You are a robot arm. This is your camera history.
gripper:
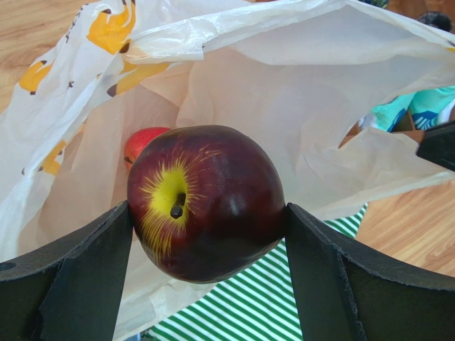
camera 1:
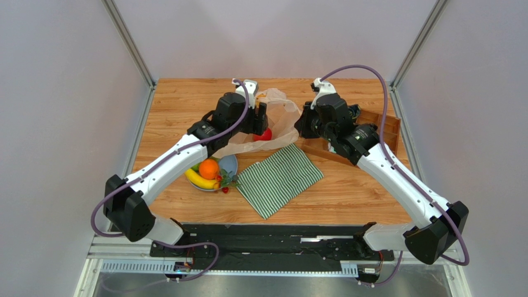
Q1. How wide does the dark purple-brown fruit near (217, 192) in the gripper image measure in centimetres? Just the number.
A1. 6.7

